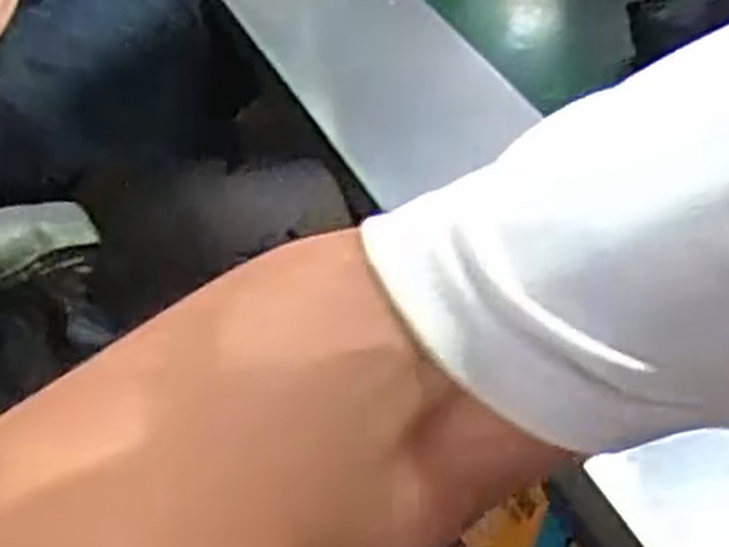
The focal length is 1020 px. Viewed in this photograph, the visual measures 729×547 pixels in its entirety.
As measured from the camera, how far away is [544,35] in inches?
79.50

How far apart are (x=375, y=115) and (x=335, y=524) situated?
83.6cm

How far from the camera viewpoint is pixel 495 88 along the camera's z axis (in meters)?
1.01

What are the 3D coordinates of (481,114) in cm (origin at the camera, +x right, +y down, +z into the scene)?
(12.0, -16.3, 103.3)

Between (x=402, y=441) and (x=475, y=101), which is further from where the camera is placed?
(x=475, y=101)

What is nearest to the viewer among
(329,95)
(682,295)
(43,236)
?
(682,295)

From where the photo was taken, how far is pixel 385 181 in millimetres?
1064

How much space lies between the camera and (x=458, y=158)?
106.8cm

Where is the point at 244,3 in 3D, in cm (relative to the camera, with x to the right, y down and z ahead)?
(-16.2, -36.7, 137.2)

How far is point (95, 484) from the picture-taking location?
0.20m

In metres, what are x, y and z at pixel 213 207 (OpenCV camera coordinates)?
(-0.181, -0.080, 1.226)

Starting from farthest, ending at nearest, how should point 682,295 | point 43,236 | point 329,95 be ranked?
point 43,236, point 329,95, point 682,295

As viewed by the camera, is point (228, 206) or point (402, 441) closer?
point (402, 441)

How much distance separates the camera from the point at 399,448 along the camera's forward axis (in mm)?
228

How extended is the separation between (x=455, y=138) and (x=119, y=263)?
43.4cm

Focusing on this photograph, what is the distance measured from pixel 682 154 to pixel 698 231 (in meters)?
0.02

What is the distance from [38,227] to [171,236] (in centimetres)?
15.6

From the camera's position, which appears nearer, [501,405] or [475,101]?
[501,405]

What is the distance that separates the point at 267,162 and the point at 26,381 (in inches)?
15.59

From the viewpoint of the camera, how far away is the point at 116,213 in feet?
3.96

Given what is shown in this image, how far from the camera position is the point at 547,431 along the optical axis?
0.23m

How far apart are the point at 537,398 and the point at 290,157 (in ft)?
3.32

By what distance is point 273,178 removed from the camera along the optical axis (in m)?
1.25
